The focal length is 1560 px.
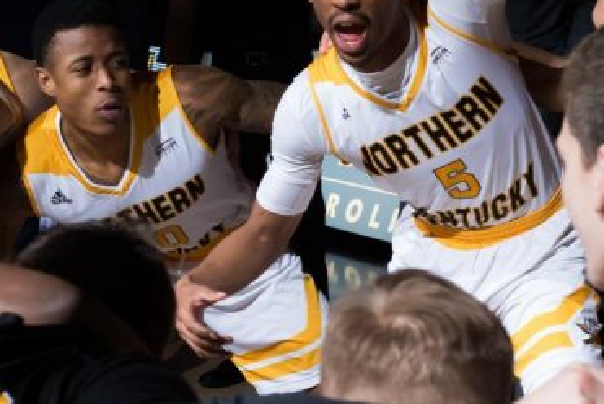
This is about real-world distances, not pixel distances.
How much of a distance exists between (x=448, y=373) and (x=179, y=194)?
3.00 metres

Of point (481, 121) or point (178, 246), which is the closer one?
point (481, 121)

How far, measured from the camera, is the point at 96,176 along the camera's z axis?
16.3 feet

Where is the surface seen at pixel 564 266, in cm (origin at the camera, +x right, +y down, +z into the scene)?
(72, 18, 434)

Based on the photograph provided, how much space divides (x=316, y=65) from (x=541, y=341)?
3.30 ft

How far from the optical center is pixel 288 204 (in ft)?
14.3

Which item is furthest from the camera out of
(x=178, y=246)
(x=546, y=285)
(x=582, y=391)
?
(x=178, y=246)

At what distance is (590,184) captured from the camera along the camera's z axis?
2.27 m

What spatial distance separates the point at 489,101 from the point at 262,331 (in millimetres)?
1303

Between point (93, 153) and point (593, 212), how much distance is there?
2906mm

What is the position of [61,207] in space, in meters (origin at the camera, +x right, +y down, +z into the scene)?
(-0.78, 0.02, 5.01)

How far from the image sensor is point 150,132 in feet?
16.2

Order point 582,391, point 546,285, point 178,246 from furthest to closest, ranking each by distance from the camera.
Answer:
point 178,246 > point 546,285 > point 582,391

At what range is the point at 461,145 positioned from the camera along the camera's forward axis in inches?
170

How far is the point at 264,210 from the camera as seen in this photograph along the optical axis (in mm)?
4359

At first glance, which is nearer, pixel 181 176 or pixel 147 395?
pixel 147 395

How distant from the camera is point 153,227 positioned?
4985 mm

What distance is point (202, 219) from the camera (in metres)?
5.04

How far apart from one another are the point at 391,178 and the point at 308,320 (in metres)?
0.91

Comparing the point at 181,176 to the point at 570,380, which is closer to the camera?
the point at 570,380

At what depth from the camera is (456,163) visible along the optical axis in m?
4.35

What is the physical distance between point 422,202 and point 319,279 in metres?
1.34

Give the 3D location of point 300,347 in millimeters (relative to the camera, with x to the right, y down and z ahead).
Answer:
(-6, 481, 5168)
